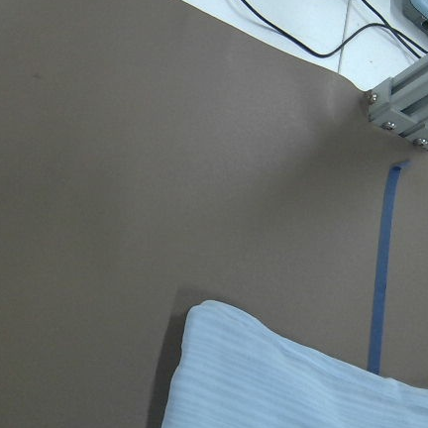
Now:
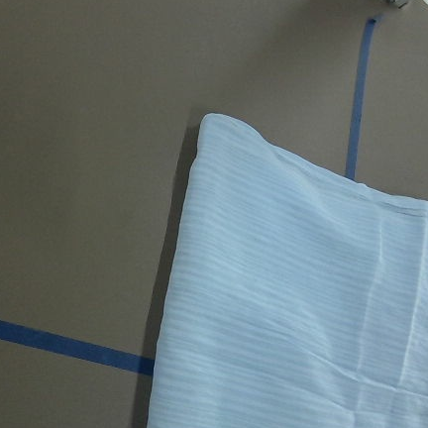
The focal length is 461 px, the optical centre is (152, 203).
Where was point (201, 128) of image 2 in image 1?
[187, 325]
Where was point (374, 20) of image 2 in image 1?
[399, 167]
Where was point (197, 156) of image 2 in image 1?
[181, 364]
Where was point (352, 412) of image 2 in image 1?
out of view
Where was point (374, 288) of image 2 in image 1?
out of view
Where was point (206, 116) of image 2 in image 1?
[194, 308]
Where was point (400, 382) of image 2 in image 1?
out of view
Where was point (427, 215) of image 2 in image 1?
out of view
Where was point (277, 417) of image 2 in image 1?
out of view
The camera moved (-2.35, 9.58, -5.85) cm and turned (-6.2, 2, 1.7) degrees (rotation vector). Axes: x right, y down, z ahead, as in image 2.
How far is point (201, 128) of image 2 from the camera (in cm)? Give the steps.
Match in image 1: (187, 325)
Lens distortion: small
Corrected for the turn = (187, 325) rotated by (6.2, -2, -1.7) degrees = (173, 272)
Parallax in y = 272 - 128 = 144 px
Pixels from centre = 272 - 203 = 69 px
Depth = (focal length · move down - pixels from centre · move ahead) / parallax = (461 · 9.58 - 69 · (-5.85)) / 144 = (4416.38 - (-403.65)) / 144 = 4820.03 / 144 = 33.5 cm
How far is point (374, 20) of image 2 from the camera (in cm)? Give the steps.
Match in image 1: (399, 167)
Lens distortion: small
Corrected for the turn = (399, 167) rotated by (6.2, -2, -1.7) degrees = (380, 110)
Parallax in y = 110 - 20 = 90 px
Pixels from centre = 110 - 203 = -93 px
Depth = (focal length · move down - pixels from centre · move ahead) / parallax = (461 · 9.58 - (-93) · (-5.85)) / 90 = (4416.38 - 544.05) / 90 = 3872.33 / 90 = 43.0 cm
